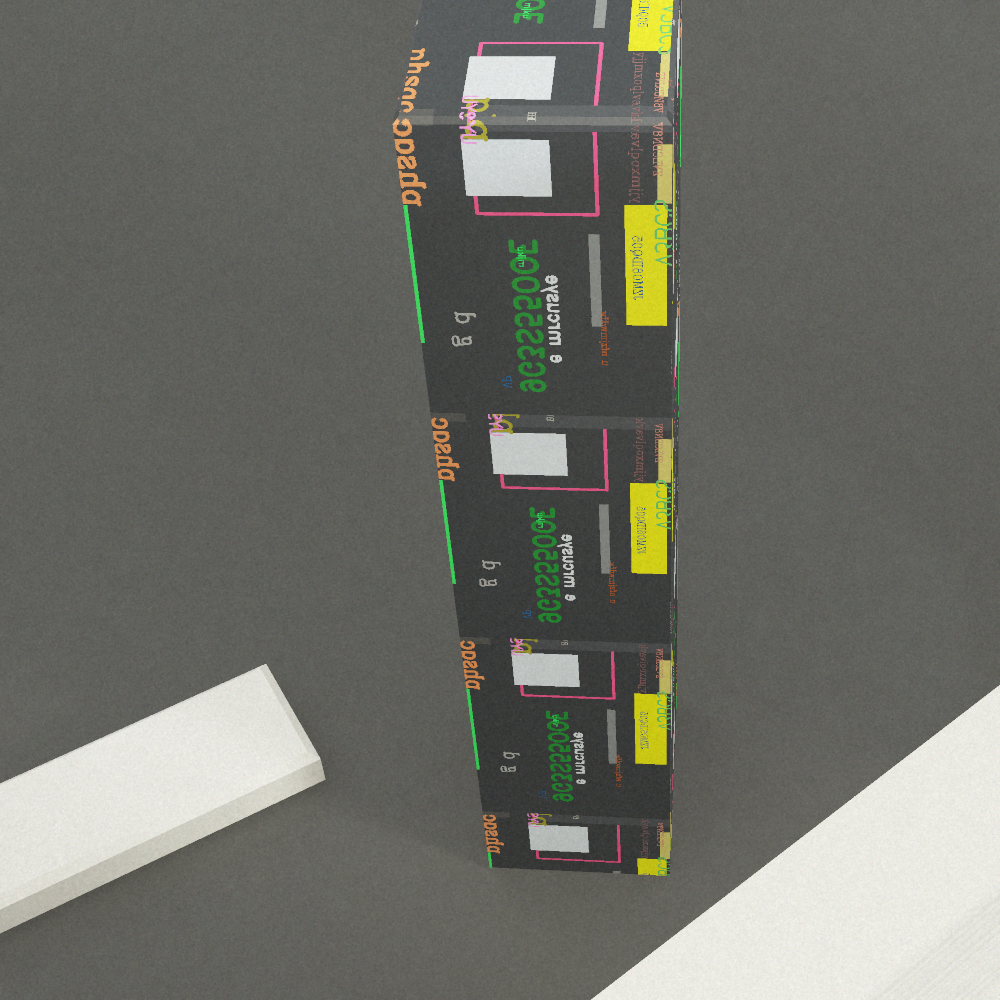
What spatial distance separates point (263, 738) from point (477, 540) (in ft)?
0.37

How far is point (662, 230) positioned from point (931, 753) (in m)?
0.13

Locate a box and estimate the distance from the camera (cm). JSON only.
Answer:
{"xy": [555, 403], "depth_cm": 29.9}

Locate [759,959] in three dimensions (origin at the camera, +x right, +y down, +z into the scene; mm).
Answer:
(19, 34, 144)

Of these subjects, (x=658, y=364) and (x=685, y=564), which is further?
(x=685, y=564)

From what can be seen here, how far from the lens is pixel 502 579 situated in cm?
33.2

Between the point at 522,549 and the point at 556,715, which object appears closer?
the point at 522,549

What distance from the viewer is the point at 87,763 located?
41.6 centimetres

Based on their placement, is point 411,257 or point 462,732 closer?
point 411,257

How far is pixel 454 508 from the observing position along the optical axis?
320 millimetres

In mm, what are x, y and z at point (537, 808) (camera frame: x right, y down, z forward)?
(8, 62, 386)

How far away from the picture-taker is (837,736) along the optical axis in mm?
423

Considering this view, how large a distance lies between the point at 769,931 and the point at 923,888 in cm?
1.2

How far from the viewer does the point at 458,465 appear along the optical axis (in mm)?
312

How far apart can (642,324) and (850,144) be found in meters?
0.30

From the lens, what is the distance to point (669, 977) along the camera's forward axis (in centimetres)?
14.3

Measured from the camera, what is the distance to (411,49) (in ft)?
0.89

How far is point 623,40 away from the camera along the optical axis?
0.27m
